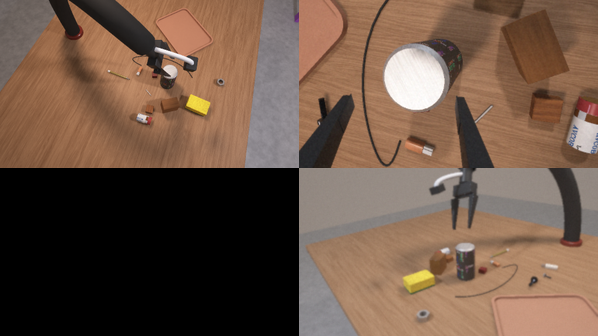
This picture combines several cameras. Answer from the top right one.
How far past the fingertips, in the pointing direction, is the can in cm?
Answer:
Roughly 5.4 cm.
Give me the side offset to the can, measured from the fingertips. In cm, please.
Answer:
Right by 0.9 cm.
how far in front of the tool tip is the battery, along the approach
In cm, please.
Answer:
Roughly 6.4 cm.
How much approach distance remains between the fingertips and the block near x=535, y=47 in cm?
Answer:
Roughly 9.3 cm.
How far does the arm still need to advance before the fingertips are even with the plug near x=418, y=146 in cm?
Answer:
Roughly 9.6 cm.
